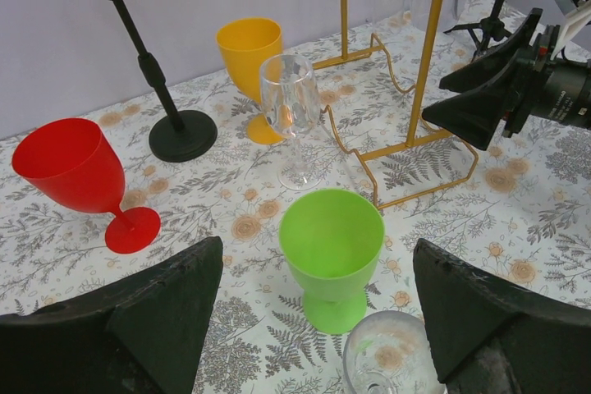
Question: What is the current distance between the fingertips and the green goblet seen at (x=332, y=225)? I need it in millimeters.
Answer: Roughly 179 mm

